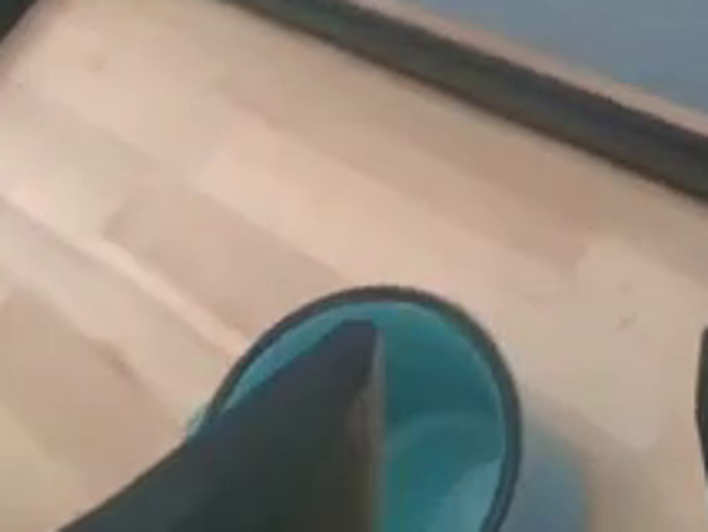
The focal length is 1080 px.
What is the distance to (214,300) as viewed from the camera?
0.521 metres

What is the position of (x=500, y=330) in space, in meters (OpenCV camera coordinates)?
(0.061, 0.026, 0.442)

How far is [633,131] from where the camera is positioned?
1.453ft

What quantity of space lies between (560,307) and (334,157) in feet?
0.492

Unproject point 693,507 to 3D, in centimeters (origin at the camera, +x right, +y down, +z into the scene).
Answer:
(11.9, 8.4, 37.3)

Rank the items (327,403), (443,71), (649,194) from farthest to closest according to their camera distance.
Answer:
(443,71) > (649,194) > (327,403)

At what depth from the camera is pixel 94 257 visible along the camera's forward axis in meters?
0.573

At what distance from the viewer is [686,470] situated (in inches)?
14.94

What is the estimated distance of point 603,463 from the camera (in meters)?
0.396

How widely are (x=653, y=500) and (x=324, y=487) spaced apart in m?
0.327

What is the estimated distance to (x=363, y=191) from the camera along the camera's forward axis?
0.509 meters

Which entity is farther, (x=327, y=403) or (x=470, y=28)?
(x=470, y=28)

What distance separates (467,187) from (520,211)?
30 millimetres

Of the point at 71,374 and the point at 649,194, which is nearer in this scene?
the point at 649,194

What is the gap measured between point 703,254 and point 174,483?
372 millimetres

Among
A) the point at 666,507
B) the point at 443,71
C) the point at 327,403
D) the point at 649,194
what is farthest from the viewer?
the point at 443,71

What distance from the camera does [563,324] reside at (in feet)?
1.409

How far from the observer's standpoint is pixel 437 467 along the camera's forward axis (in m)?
0.415

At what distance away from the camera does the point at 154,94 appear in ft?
2.011

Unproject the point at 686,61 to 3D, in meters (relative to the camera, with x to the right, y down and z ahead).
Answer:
(0.466, -0.286, 1.461)

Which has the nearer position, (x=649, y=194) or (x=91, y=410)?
(x=649, y=194)

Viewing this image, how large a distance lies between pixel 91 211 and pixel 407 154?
0.610 ft

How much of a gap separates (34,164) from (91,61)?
0.072m
